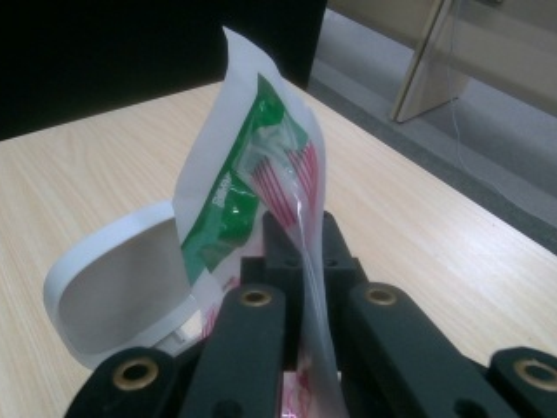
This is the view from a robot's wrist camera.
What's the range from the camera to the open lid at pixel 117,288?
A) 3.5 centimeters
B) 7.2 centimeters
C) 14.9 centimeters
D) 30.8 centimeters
C

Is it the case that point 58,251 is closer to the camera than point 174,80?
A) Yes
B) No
A

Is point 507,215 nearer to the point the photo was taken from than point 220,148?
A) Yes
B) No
B

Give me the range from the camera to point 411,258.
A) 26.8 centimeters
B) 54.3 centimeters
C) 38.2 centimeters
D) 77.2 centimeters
C

